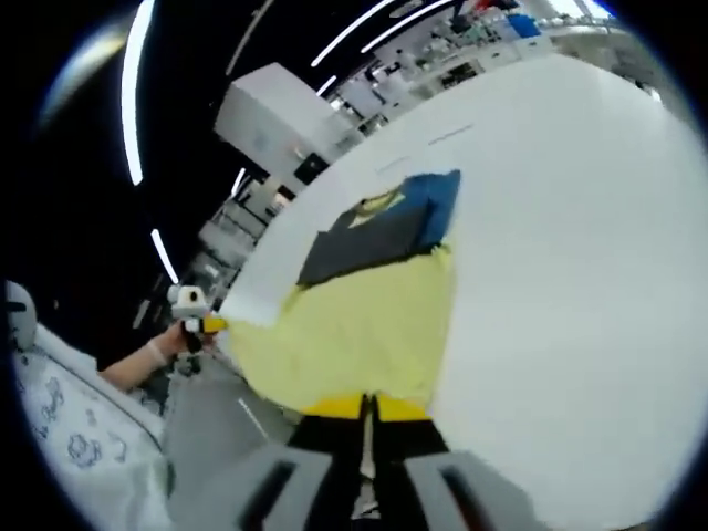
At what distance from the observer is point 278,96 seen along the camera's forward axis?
2129mm

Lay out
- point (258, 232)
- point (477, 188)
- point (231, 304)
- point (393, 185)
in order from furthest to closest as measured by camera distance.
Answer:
point (258, 232), point (231, 304), point (393, 185), point (477, 188)

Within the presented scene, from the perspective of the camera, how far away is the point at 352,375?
9.24 inches

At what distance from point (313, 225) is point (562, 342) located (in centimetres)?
70.6

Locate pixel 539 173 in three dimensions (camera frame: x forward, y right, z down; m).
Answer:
(0.189, 0.199, -0.129)

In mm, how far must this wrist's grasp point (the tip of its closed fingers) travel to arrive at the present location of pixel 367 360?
107

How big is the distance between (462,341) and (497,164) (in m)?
0.246

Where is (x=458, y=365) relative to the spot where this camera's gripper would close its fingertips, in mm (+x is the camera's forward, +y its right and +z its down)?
(35, 61, 7)

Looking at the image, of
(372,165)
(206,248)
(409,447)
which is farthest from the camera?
(206,248)

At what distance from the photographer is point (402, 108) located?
1833 millimetres

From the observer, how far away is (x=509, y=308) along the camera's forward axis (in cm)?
15.6

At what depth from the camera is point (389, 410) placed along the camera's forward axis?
0.092 meters

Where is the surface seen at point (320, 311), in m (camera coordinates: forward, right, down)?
(0.353, -0.070, 0.040)

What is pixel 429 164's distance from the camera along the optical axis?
0.386 meters

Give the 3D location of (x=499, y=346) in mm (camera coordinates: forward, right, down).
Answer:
(146, 98, 45)

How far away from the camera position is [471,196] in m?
0.256

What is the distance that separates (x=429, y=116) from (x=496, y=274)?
684mm

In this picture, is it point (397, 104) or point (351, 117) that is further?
point (351, 117)

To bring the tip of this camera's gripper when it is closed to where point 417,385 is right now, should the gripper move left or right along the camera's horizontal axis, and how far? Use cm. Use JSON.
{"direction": "right", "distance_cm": 3.2}

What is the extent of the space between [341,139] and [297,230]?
7.316ft

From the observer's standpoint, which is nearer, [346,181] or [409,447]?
[409,447]

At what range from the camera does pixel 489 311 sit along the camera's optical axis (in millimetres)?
168

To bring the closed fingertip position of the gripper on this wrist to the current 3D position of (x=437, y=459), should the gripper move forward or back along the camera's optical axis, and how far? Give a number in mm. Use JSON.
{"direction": "back", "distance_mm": 71}

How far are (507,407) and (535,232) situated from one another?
0.150m

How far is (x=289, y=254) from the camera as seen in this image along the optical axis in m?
0.726

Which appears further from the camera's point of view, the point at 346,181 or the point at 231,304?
the point at 231,304

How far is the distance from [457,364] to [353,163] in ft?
3.030
